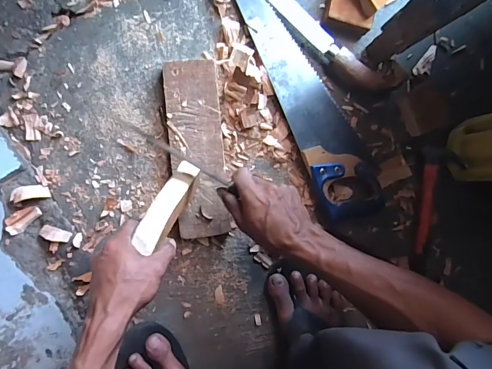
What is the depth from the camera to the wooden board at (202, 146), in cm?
56.4
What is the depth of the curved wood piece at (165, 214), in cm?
46.6
